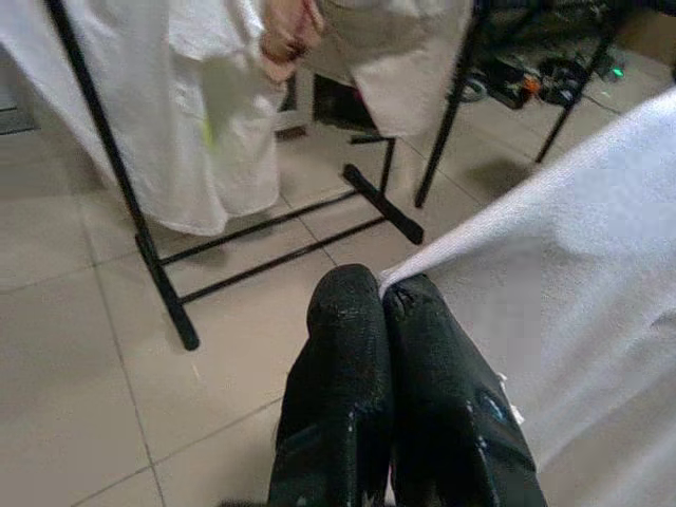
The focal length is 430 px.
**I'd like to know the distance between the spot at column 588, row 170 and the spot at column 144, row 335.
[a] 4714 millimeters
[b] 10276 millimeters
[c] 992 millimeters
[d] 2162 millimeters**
c

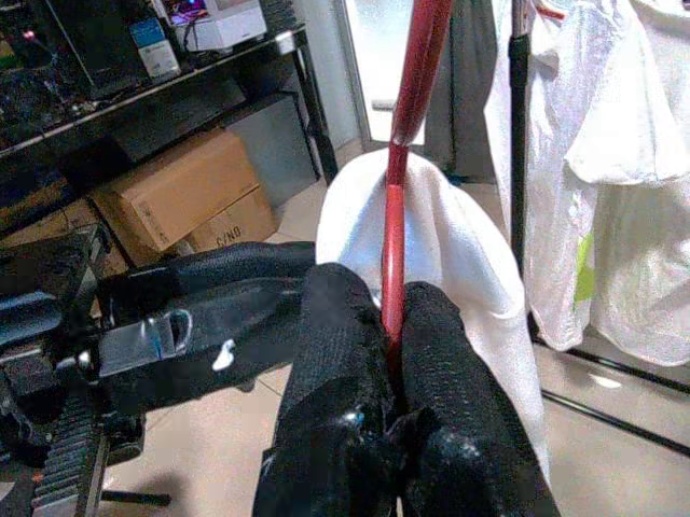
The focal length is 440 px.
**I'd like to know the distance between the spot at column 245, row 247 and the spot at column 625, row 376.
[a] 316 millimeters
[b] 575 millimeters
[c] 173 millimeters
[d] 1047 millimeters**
d

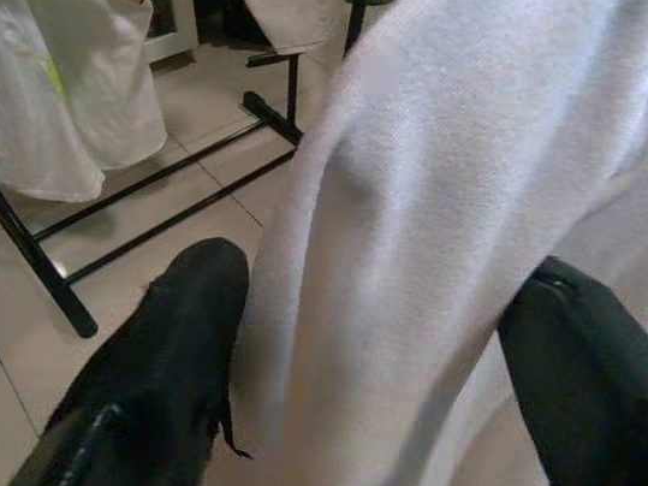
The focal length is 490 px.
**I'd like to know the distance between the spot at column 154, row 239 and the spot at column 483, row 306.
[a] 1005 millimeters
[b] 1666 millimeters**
a

